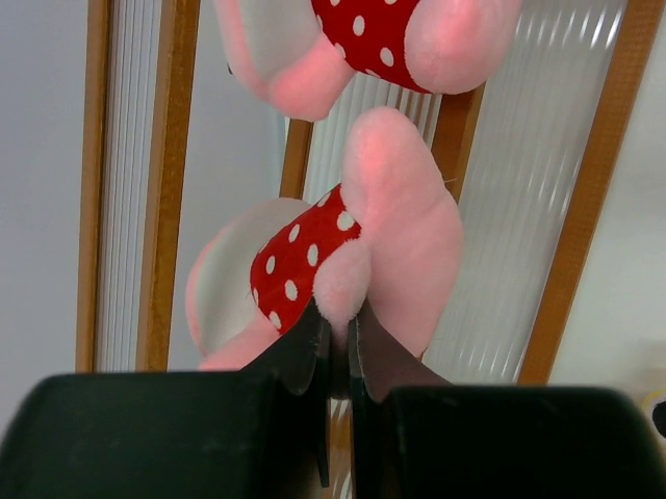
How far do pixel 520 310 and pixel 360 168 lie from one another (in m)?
0.257

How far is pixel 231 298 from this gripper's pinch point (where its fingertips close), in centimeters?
7.0

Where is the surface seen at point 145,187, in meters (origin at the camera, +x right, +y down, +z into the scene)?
(-0.083, -0.027, 0.173)

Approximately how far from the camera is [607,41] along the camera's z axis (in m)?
0.292

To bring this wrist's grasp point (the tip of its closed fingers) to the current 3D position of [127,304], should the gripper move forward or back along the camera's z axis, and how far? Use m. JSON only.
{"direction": "forward", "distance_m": 0.043}

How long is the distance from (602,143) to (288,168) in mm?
223

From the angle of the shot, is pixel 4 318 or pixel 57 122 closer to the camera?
pixel 4 318

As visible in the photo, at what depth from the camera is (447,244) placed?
5.93 inches

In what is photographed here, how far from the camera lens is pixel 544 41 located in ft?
1.049

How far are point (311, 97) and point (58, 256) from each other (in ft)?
1.064

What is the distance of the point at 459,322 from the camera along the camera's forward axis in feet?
1.241

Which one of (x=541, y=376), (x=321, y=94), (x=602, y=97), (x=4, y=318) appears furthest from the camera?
(x=4, y=318)

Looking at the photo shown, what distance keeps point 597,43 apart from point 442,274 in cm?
26.5

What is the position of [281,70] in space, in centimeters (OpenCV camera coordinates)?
(-2.8, -9.0, 20.2)

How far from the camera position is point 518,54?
33.4cm

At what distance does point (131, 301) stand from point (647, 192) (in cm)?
33.2

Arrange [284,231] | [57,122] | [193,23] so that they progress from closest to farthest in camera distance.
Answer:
[193,23] < [284,231] < [57,122]

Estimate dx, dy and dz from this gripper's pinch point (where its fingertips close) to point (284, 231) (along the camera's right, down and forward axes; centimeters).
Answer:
(-2.4, -2.7, 2.9)

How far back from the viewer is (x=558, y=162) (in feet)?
1.036

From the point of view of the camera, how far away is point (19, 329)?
1.186ft

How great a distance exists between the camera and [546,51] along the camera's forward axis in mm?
319

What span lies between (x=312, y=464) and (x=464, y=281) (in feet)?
1.084

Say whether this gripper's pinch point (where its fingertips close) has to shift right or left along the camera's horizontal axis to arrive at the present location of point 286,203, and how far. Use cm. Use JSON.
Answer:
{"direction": "left", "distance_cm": 2.9}

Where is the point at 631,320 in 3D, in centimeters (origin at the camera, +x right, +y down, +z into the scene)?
(21.1, 5.1, 28.9)

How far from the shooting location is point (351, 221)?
14.6 centimetres

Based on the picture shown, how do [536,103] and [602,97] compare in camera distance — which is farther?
[536,103]
